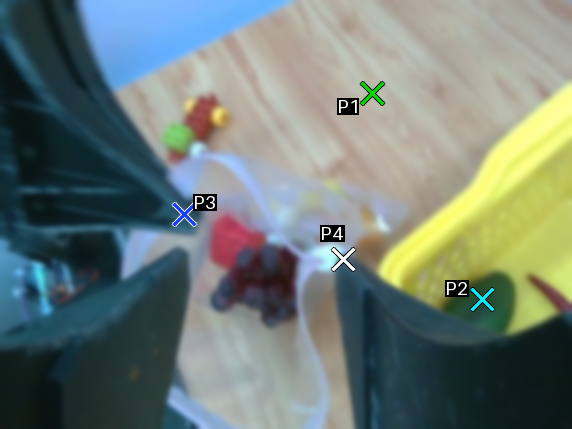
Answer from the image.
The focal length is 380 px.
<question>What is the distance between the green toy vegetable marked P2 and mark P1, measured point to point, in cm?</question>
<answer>Approx. 31.5 centimetres</answer>
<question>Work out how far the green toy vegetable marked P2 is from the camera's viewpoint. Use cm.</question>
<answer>Approx. 36.5 centimetres</answer>
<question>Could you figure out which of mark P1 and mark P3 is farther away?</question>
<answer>Mark P1</answer>
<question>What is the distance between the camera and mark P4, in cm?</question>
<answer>Approx. 13.2 centimetres</answer>
